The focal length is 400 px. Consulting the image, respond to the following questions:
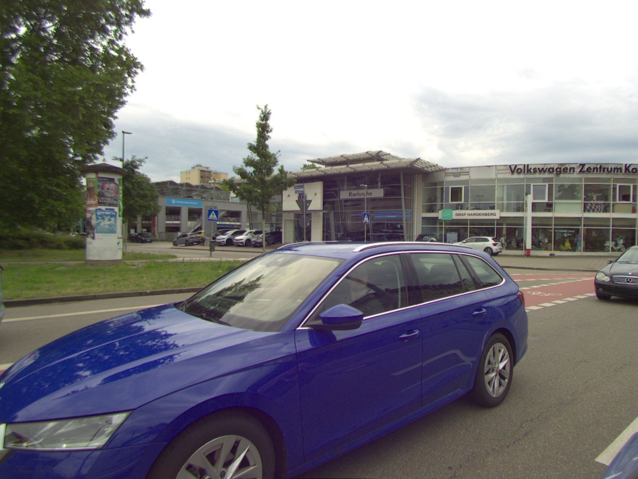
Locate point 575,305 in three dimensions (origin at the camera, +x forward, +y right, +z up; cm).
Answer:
(890, 589, -145)

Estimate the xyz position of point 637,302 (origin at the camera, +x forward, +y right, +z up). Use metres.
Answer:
(9.19, 7.59, -1.45)

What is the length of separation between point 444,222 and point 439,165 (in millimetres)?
4955

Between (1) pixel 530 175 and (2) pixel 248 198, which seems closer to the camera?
(2) pixel 248 198

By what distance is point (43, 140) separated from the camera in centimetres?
2341

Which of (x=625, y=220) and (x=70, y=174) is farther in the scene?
(x=625, y=220)

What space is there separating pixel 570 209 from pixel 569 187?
3.50m

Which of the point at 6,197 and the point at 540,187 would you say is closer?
the point at 6,197

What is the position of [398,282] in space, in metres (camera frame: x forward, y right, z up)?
(4.29, 0.88, -0.45)

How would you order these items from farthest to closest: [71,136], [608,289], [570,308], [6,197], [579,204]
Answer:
[579,204] > [6,197] > [71,136] > [608,289] > [570,308]

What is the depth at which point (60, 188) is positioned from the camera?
23844 mm

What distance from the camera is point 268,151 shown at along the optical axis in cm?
1686

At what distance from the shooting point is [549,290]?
11.5m

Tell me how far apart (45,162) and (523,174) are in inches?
1359

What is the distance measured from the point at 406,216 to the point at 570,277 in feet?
68.1

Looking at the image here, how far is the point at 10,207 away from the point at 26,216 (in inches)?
75.0

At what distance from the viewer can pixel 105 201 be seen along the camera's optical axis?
17.0 metres

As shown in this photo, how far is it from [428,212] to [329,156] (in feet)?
52.1

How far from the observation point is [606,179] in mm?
32039

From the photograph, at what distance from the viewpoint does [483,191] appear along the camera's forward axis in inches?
1460

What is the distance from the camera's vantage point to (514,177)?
109 feet

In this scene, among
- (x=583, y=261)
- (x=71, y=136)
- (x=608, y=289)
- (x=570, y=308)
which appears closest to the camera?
(x=570, y=308)

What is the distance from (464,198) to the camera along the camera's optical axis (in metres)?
38.6
